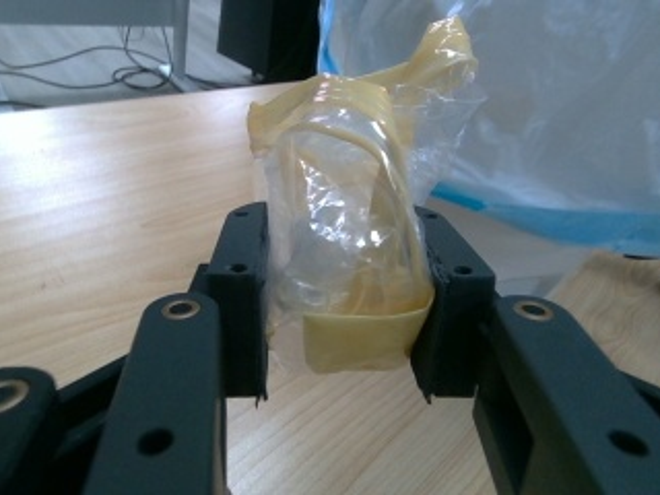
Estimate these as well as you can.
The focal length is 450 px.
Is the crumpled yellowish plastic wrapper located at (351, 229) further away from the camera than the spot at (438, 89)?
Nope

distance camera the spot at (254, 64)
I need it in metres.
1.927 m

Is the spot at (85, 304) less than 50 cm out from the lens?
Yep

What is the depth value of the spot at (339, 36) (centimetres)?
25.5 cm

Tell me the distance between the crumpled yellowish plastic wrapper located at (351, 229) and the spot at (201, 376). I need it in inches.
1.7 in

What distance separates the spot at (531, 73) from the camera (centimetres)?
19.1 cm

